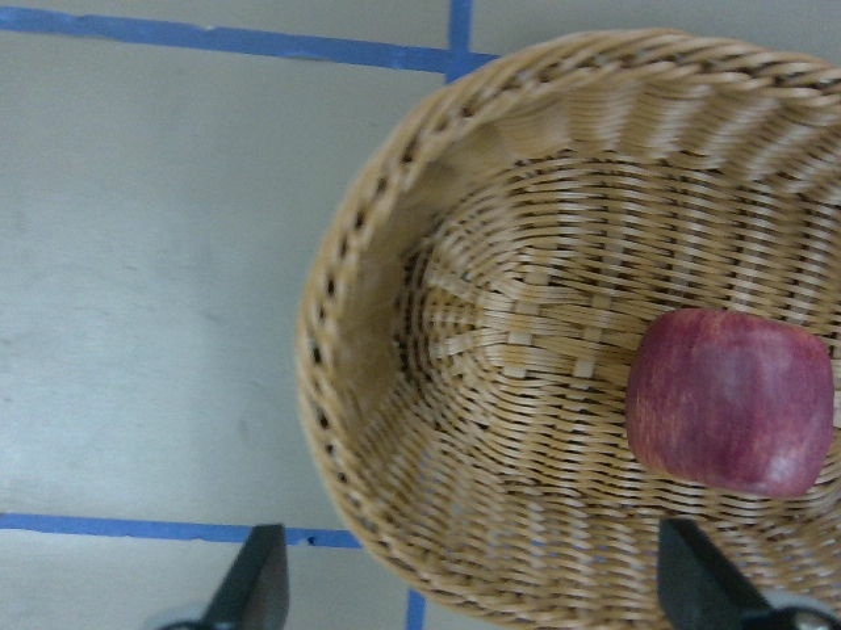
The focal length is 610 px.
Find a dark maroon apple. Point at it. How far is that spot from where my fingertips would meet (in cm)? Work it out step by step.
Where the fingertips would meet: at (468, 534), depth ~ 16.0 cm
Dark maroon apple: at (728, 403), depth ~ 24.1 cm
Forward = object depth - fingertip depth = 24.1 - 16.0 = 8.1 cm
Right of the fingertips ~ 10.9 cm
Down from the fingertips ~ -2.3 cm
Straight-line distance = sqrt(forward**2 + right**2 + down**2) = sqrt(8.1**2 + 10.9**2 + (-2.3)**2) = 13.8 cm
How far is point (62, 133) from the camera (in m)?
0.266
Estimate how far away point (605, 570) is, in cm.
28.6
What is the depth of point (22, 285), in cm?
28.0
